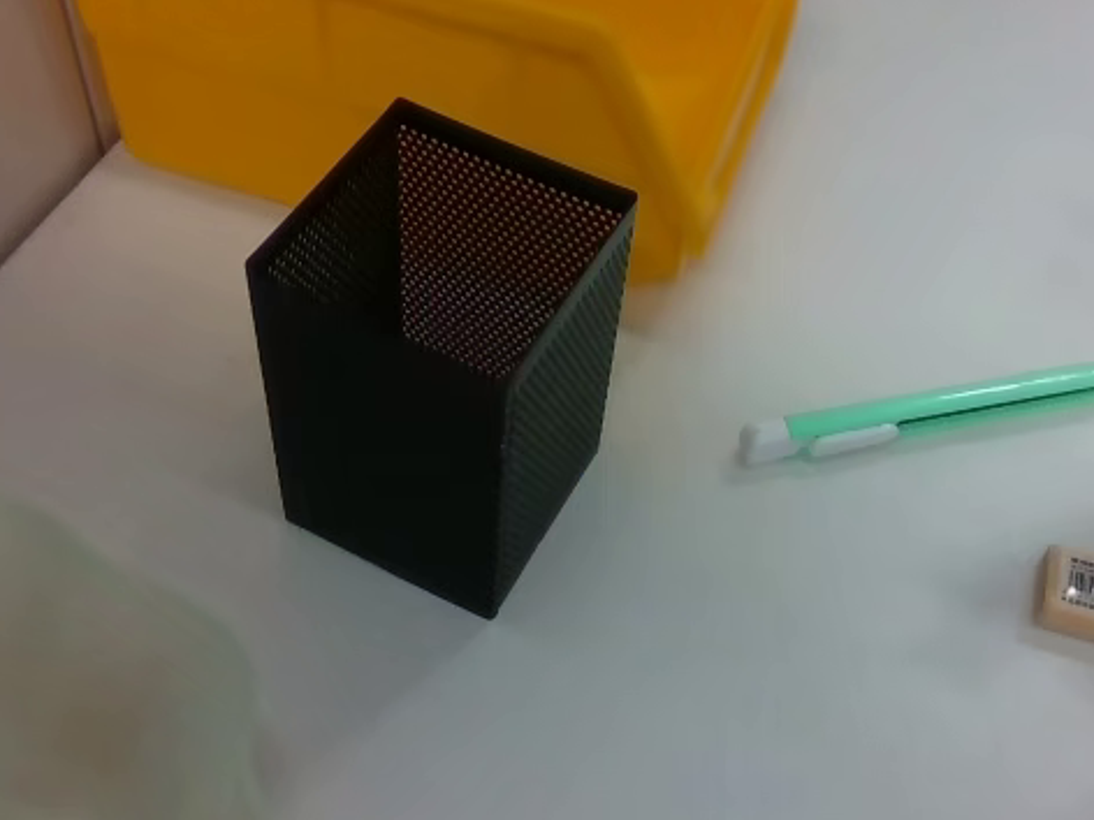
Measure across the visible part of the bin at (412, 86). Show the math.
True size: about 23.1 cm
Opposite edges: (98, 86), (772, 86)
Size in the image = 772 - 98 = 674 px
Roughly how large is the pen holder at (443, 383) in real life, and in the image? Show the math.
True size: about 12.6 cm
Opposite edges: (344, 547), (507, 143)
Size in the image = sqrt((507 - 344)^2 + (547 - 143)^2) = 436 px
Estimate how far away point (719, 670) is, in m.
0.40
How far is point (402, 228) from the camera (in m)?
0.41
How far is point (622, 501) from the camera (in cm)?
42.9
